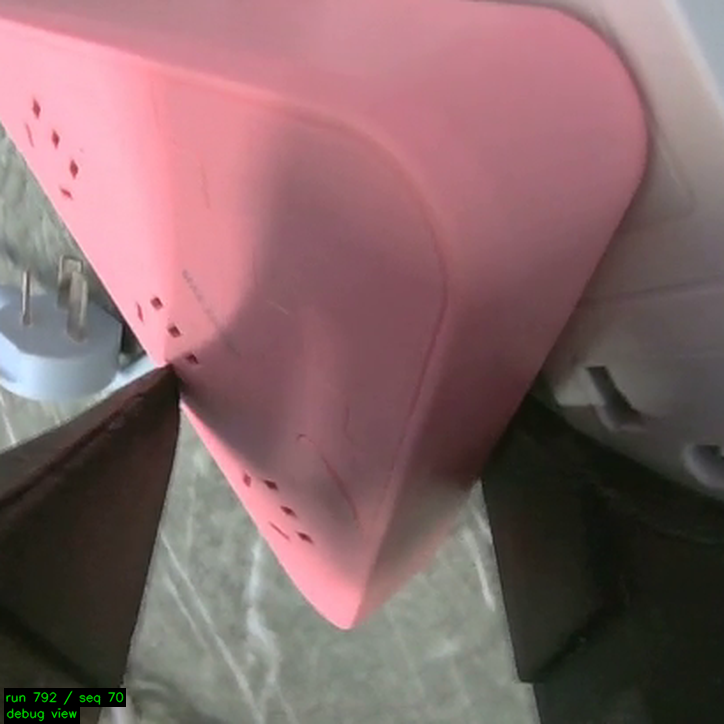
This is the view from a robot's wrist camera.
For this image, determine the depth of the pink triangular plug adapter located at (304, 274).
About 8.6 cm.
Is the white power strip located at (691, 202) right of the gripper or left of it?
Right.
